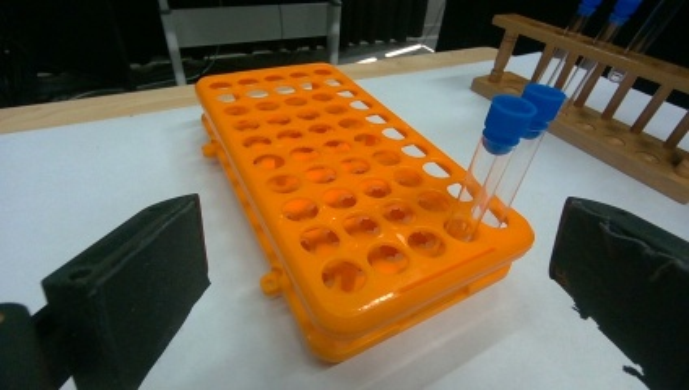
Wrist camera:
How distant is the orange tube rack at (342,202) from the tubes at (509,153)?
a: 12.7 centimeters b: 8.7 centimeters
b
How much farther off is the point at (572,62) than the orange tube rack at (342,202)?
a: 18.5 centimeters b: 40.2 centimeters c: 87.4 centimeters d: 190.4 centimeters
a
From where this photo was taken, how far away is the tubes at (509,153)?
a: 14.2 centimeters b: 24.1 centimeters
a
For this image, determine the depth of the point at (527,77).
a: 97.0 centimeters b: 48.6 centimeters
b
Next, the distance between the point at (140,124) and the point at (572,62).
a: 44.2 centimeters b: 9.5 centimeters c: 4.4 centimeters d: 20.5 centimeters
a
Estimate how far the point at (527,77) lies from the point at (348,174) in the physical scene.
a: 65.1 centimeters b: 40.8 centimeters
b
